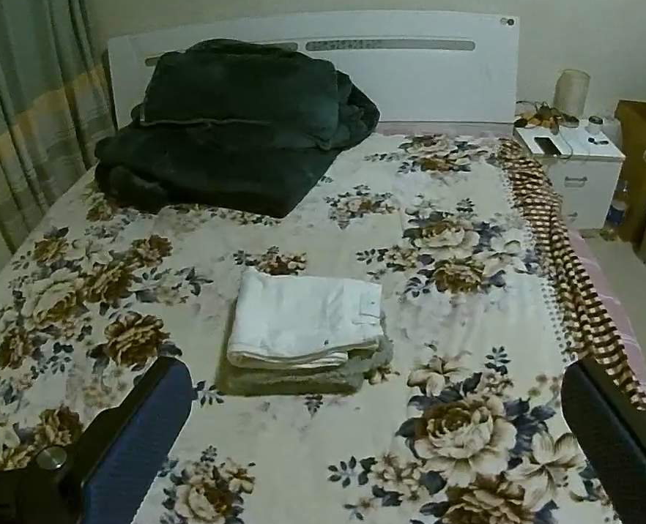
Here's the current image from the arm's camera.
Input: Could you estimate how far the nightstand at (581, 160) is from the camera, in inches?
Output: Roughly 60.9 in
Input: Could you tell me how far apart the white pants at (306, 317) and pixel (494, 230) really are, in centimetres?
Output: Roughly 64.2 cm
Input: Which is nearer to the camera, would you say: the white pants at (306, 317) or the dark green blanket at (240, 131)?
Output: The white pants
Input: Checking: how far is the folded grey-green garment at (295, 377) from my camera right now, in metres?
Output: Roughly 0.805 m
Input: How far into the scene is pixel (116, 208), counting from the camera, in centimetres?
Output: Roughly 139.2 cm
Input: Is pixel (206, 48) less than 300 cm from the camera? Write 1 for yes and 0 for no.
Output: 1
